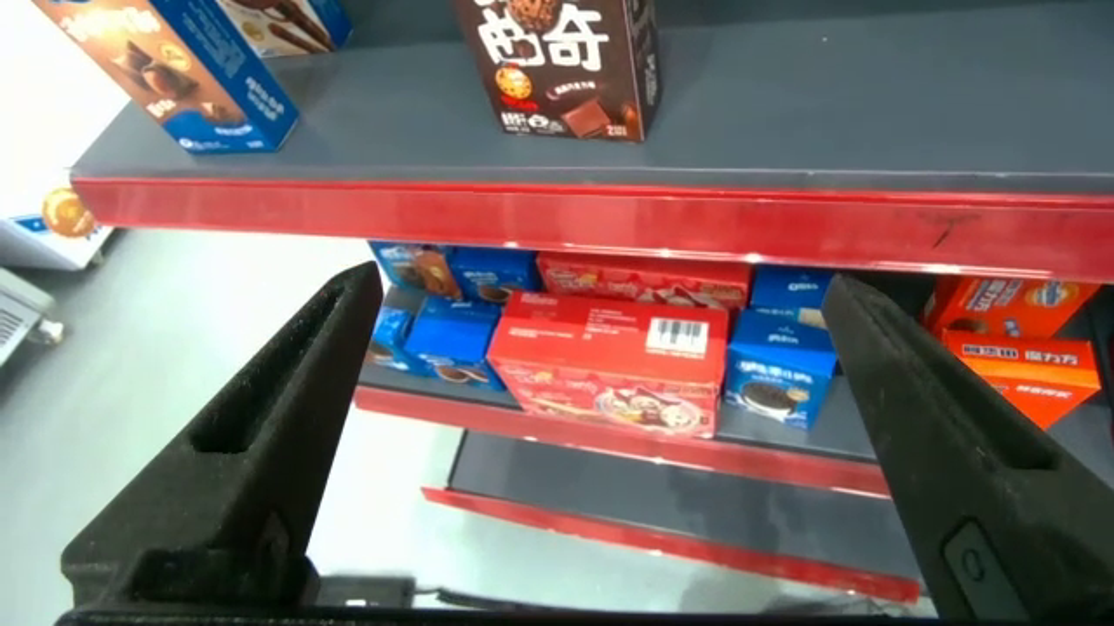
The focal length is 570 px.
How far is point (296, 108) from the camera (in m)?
0.41
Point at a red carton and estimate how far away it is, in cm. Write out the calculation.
Pixel: (604, 362)
Endpoints: (489, 350), (723, 374)
Size in the image = √((723 − 489)² + (374 − 350)²) = 235 px
Real size ≈ 23.9 cm
Distance from the camera = focal length × real size / size in the image = 570 × 23.9 / 235 = 58.0 cm
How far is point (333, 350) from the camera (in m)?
0.10
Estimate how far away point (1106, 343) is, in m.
0.59
